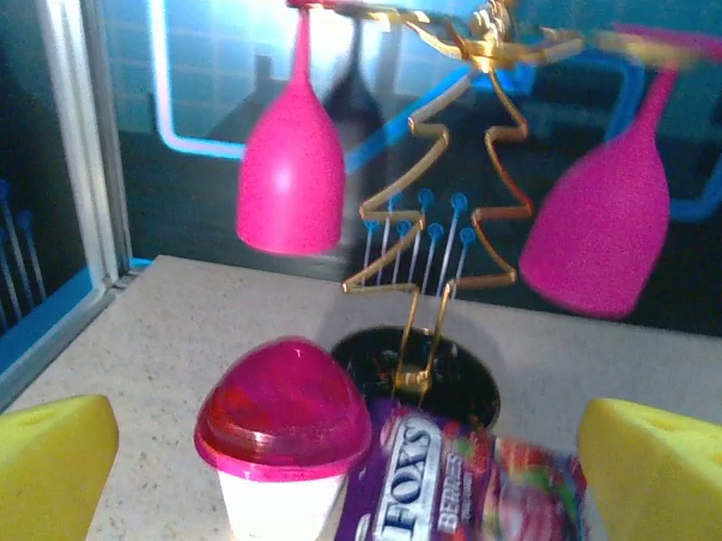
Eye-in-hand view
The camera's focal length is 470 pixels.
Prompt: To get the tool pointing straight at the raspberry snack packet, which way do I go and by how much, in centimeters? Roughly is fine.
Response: The in-plane displacement between the gripper axis and the raspberry snack packet amounts to 6 cm to the right and 20 cm down.

